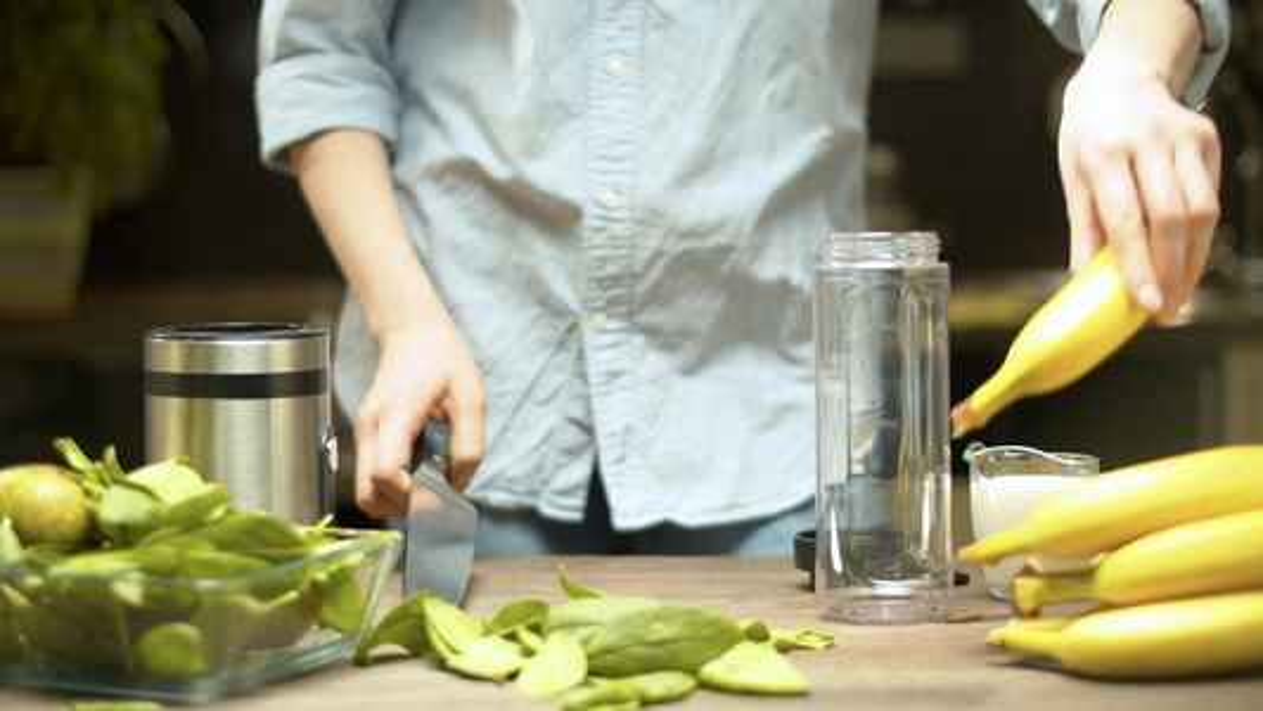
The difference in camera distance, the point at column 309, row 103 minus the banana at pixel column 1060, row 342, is 0.4 m.
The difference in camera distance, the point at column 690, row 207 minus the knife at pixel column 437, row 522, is 0.3 m.
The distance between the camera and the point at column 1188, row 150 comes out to 1.3 m.
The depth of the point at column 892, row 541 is 1.4 m.
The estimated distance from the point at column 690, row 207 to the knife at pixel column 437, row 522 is 0.4 m.
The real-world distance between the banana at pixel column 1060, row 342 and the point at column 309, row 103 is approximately 0.7 m.
